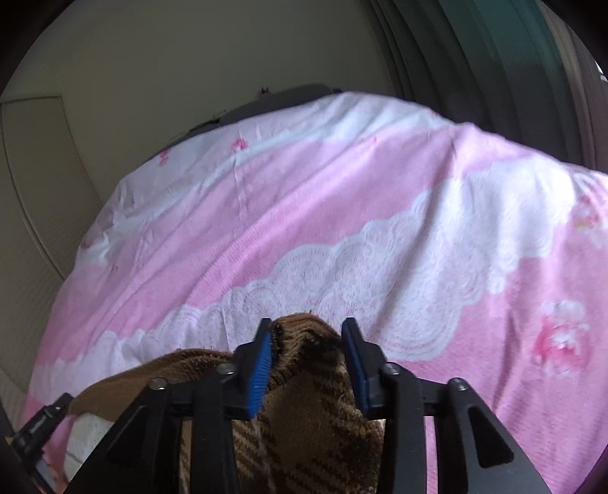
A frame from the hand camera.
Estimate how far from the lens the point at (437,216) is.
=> About 18.5 centimeters.
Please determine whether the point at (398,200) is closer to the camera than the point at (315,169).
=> Yes.
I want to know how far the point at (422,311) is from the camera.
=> About 15.0 centimeters.
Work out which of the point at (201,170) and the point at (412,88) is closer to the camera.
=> The point at (201,170).
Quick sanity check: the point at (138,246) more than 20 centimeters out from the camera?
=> Yes.
